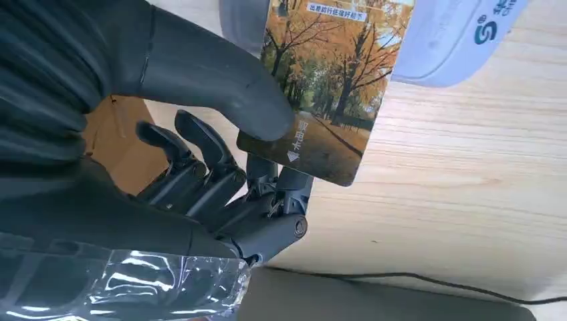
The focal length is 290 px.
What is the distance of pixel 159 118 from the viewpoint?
9.30 inches

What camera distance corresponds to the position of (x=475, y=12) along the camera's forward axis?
115 millimetres
